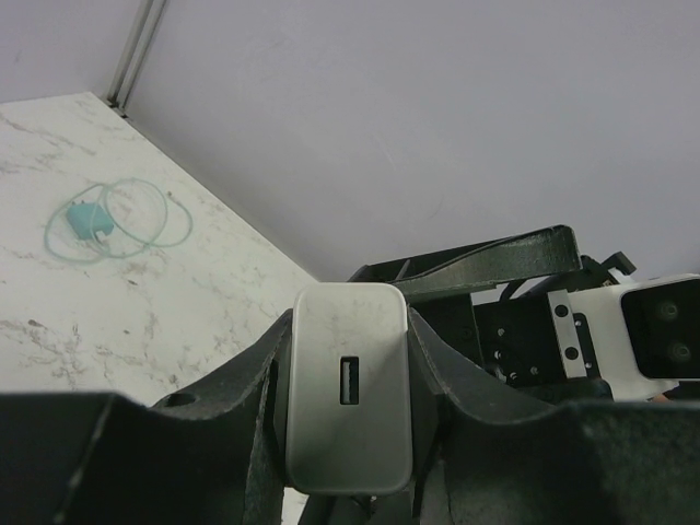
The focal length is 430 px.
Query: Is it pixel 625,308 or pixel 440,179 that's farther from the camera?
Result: pixel 440,179
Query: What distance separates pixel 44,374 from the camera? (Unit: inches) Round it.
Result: 18
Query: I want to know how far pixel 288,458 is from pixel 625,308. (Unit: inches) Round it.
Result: 7
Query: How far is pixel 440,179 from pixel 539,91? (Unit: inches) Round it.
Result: 8
